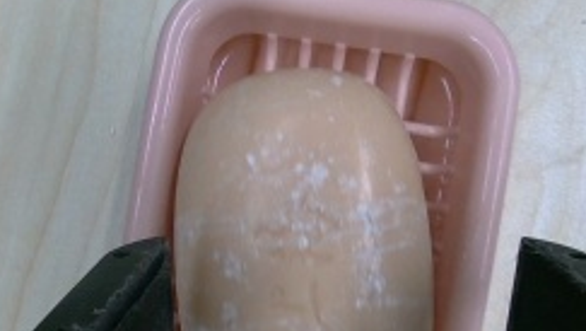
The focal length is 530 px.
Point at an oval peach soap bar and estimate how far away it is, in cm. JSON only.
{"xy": [302, 247], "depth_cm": 10.8}
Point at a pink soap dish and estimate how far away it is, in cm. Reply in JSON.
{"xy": [256, 22], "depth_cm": 12.8}
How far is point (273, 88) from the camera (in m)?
0.11
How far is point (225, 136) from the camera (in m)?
0.11
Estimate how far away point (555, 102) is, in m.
0.15
